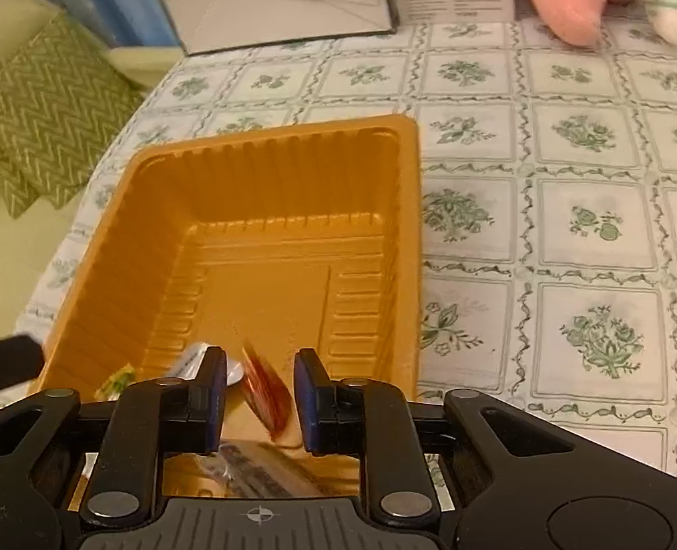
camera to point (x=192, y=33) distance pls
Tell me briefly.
55.0 centimetres from the camera.
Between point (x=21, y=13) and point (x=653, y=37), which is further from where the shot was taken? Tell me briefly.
Point (x=21, y=13) is further.
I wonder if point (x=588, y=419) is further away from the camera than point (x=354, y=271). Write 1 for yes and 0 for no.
0
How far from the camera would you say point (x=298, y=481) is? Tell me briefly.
Estimated at 21.2 centimetres.
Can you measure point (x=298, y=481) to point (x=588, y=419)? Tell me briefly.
Around 15.8 centimetres.
